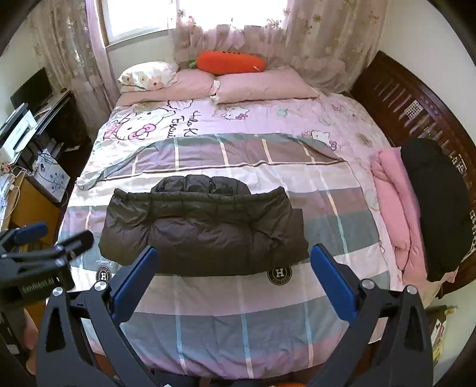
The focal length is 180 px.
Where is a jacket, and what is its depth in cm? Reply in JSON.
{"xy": [205, 226], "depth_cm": 48.6}
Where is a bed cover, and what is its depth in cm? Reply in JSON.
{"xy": [275, 323], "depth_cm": 45.5}
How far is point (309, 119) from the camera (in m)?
0.946
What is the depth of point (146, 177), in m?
0.685
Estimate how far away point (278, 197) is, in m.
0.531
